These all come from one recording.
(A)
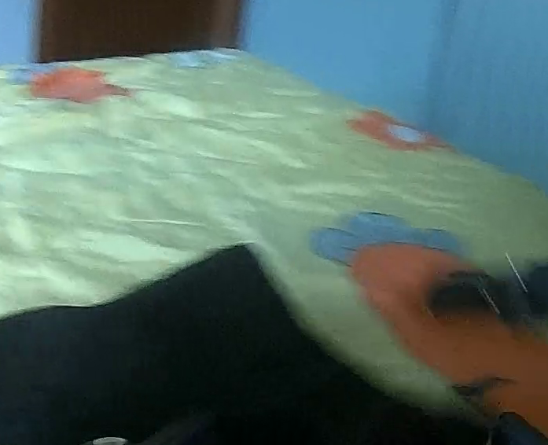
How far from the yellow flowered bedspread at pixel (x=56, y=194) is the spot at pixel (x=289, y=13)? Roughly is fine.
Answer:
Best guess: 110 cm.
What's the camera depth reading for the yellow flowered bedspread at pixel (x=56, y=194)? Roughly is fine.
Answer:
Roughly 34 cm from the viewpoint.
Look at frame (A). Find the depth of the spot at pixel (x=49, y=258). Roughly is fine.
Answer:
Close to 28 cm.
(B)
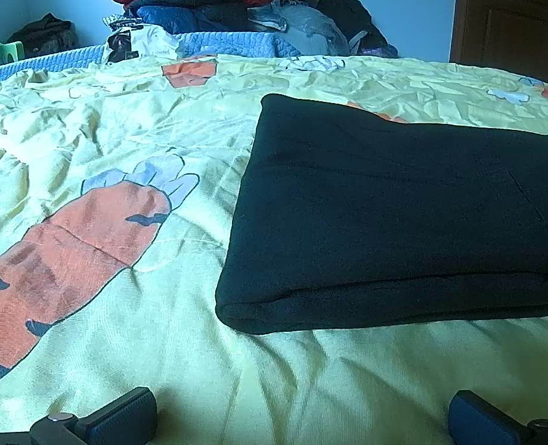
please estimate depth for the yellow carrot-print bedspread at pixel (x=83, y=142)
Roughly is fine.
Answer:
I'd estimate 37 cm.
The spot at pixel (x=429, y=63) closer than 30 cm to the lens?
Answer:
no
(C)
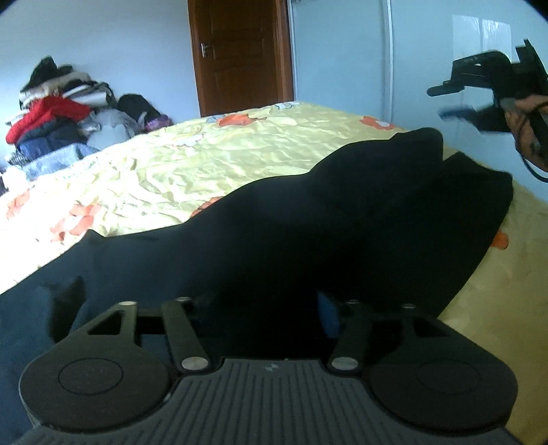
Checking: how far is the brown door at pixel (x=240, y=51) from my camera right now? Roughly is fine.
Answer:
Roughly 200 cm.
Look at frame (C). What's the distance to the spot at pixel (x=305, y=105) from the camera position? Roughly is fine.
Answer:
The depth is 63 cm.
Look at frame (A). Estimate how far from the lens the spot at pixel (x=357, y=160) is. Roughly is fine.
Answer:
44 cm or so.
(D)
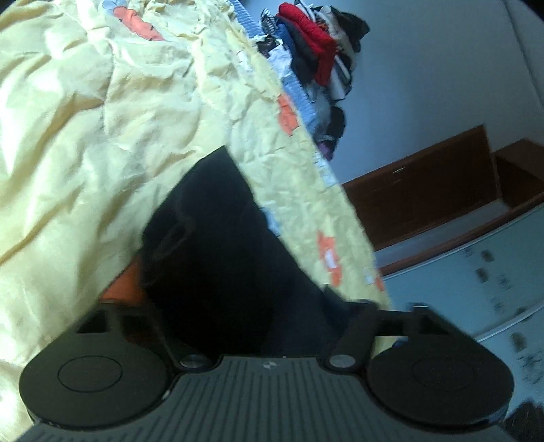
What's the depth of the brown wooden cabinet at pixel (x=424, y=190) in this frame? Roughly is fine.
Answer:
Maybe 228 cm.
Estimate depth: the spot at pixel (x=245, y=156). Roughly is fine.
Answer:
Maybe 27 cm.
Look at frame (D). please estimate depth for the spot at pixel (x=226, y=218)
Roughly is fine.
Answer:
Close to 17 cm.
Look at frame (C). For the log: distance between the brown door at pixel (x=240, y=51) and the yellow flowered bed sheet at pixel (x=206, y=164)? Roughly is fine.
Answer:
Looks like 232 cm.
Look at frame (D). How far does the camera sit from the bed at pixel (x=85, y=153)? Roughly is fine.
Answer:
Depth: 11 cm.
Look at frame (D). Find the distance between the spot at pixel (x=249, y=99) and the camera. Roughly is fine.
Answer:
About 34 cm from the camera.
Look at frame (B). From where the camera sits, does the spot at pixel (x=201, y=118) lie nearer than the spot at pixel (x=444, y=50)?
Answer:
yes
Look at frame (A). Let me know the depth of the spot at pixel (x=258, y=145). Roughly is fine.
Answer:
About 44 cm from the camera.
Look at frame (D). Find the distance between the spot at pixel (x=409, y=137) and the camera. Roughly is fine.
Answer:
Around 212 cm.
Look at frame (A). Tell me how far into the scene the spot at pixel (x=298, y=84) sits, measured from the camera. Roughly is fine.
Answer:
The camera is 63 cm from the spot at pixel (x=298, y=84).
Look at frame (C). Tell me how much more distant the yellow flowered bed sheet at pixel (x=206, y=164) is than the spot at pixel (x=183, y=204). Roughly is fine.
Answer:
Looks like 8 cm.
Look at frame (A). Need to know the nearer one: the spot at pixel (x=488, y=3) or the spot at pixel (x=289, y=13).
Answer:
The spot at pixel (x=488, y=3) is nearer.
